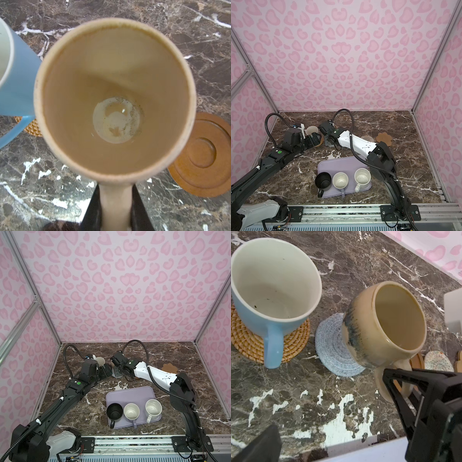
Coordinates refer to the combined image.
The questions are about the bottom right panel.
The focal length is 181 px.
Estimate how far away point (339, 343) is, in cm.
30.7
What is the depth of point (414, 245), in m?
0.534
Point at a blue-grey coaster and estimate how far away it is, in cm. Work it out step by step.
Position in the image: (334, 350)
Opposite edges: (324, 319), (347, 376)
Span in pixels = √((347 - 324)² + (376 - 319)²) = 61 px
True span ≈ 9.7 cm
Distance from the camera = focal length × true span / span in pixels = 181 × 9.7 / 61 = 28.8 cm
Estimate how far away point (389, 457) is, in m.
0.303
